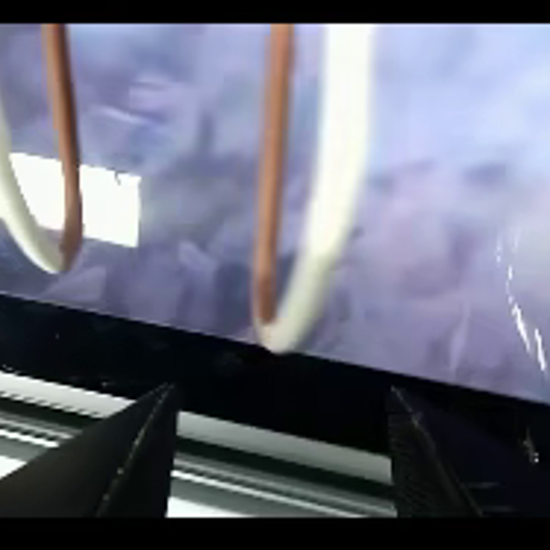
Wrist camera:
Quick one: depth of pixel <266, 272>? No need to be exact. approx. 251 mm
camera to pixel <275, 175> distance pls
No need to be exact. approx. 234 mm
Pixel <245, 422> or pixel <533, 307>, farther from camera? pixel <245, 422>
